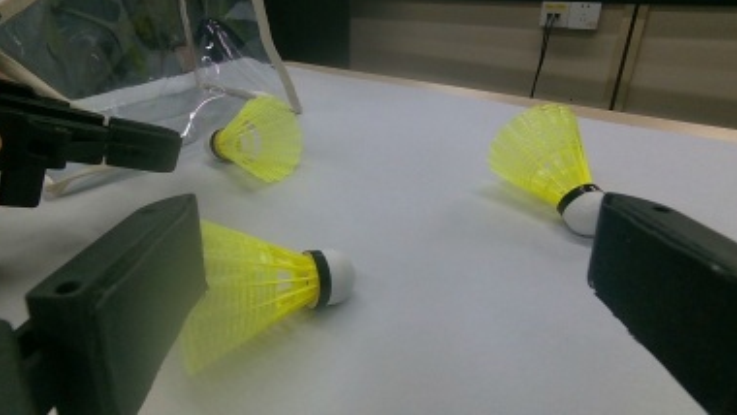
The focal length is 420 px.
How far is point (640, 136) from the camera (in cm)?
37.0
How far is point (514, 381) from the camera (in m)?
0.17
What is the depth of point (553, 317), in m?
0.19
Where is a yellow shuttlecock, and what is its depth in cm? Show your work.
Position in the image: (256, 142)
Edges: (244, 170), (280, 99)
Size in pixels = √((280 - 244)² + (170 - 99)²) = 80 px
Actual size ≈ 6.2 cm
Distance from the camera = focal length · actual size / size in pixels = 420 · 6.2 / 80 = 32.5 cm
